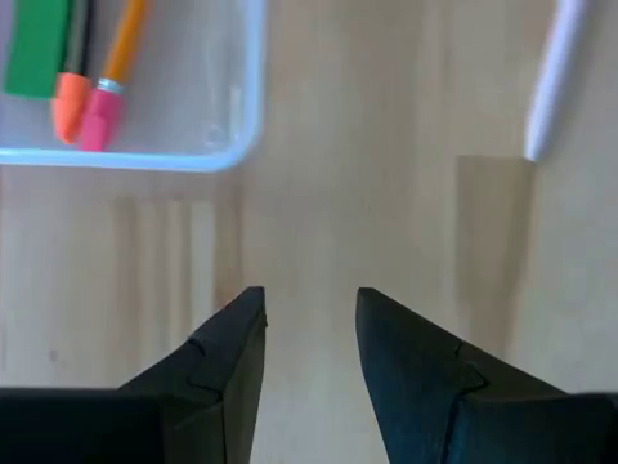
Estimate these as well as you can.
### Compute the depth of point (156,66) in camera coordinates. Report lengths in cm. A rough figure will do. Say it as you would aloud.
Sixteen centimetres

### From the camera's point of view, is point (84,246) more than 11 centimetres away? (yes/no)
Yes

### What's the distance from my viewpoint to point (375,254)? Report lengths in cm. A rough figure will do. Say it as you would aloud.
Seventeen centimetres

